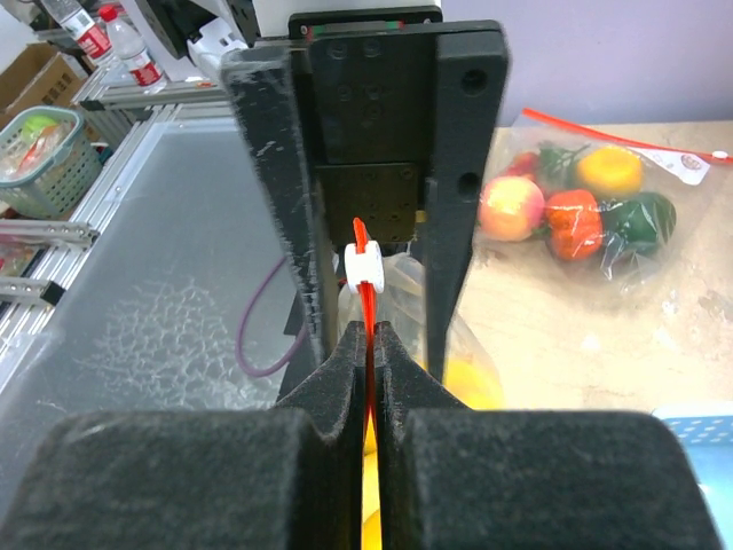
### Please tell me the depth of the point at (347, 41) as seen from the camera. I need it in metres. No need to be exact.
0.13 metres

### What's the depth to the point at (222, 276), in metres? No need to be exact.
0.62 metres

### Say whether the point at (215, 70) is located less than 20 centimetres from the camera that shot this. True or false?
False

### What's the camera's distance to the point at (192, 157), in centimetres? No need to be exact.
78 centimetres

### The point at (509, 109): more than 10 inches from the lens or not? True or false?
True

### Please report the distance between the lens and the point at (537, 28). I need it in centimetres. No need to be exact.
57 centimetres

